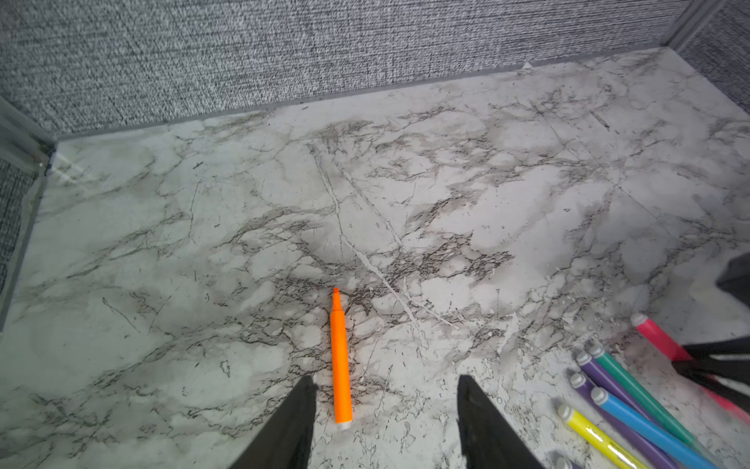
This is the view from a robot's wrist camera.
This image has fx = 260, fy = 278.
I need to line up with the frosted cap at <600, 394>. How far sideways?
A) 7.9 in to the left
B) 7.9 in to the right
B)
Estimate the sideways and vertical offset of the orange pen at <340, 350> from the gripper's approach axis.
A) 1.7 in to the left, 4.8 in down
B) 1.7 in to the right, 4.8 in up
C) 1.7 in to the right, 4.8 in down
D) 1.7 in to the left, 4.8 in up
A)
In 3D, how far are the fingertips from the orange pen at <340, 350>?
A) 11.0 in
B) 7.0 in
B)
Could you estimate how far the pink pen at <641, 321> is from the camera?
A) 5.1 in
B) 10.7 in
B)
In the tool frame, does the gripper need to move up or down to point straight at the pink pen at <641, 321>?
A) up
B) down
B)
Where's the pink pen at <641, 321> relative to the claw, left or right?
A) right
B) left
A)
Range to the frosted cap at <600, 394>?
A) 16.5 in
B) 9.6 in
B)
